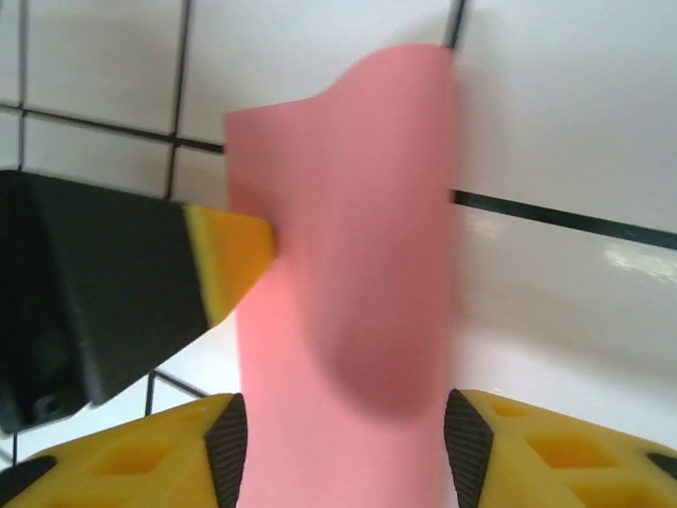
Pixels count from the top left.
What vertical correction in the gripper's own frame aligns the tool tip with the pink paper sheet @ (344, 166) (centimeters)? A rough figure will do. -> 4 up
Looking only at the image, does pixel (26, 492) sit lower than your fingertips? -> yes
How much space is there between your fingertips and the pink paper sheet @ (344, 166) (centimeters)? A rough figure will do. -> 7
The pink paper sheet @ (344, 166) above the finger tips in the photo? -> yes
